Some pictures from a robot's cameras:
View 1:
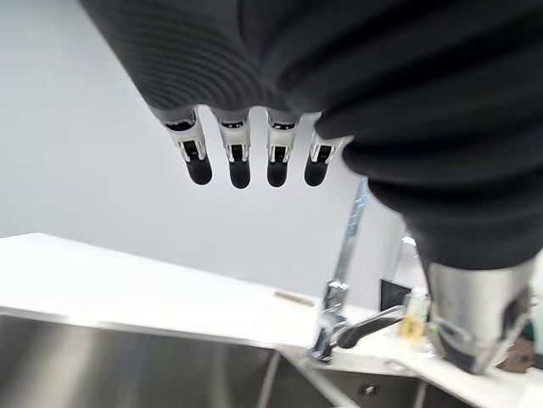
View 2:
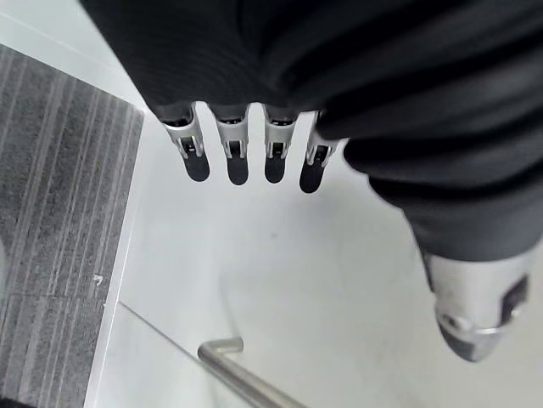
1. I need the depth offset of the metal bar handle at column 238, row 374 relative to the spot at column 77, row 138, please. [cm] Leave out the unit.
-35.7
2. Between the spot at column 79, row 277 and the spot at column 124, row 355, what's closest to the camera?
spot at column 124, row 355
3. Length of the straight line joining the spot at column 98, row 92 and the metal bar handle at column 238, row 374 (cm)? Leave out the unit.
62.1
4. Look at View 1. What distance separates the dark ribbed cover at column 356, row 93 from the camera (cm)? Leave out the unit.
5.9
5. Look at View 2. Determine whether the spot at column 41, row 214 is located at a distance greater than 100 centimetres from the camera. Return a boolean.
False
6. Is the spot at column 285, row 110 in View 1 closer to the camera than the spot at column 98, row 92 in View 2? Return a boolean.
True
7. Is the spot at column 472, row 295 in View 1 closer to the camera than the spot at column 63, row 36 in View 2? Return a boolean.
True
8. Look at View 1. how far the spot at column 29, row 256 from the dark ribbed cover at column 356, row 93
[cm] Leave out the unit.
77.7
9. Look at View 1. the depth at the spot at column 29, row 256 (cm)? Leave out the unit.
56.6
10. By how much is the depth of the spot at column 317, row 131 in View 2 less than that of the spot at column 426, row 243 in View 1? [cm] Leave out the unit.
2.4
